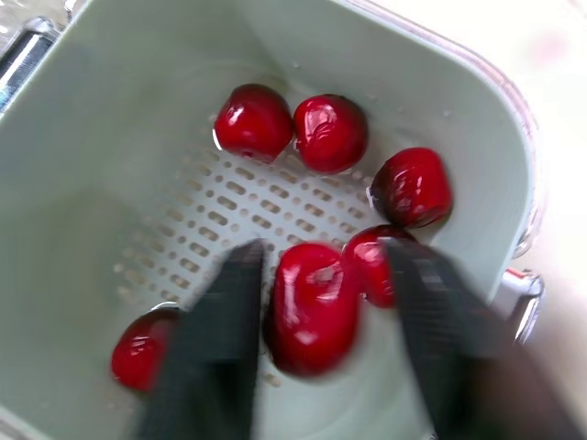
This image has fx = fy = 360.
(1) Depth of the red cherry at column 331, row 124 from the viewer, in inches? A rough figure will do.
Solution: 5 inches
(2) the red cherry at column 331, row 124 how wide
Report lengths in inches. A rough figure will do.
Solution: 1 inch
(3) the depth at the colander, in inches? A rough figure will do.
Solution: 6 inches
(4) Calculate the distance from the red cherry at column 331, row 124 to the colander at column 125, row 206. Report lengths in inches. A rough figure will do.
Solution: 4 inches
